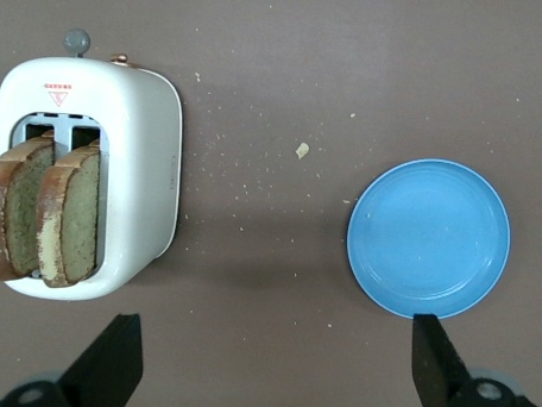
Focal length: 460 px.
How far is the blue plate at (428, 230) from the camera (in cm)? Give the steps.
Physical size ≈ 19.7 cm
Edge pixels: (347, 238), (509, 238)
Size in pixels = 509 - 347 = 162 px
Depth = focal length · physical size / size in pixels = 460 · 19.7 / 162 = 55.9 cm
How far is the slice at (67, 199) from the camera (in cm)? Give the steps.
Physical size ≈ 10.6 cm
Edge pixels: (64, 285), (70, 152)
Size in pixels = √((70 - 64)² + (285 - 152)²) = 133 px
Depth = focal length · physical size / size in pixels = 460 · 10.6 / 133 = 36.7 cm
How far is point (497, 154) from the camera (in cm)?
57.1
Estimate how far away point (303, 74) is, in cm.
56.3
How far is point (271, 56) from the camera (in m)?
0.561
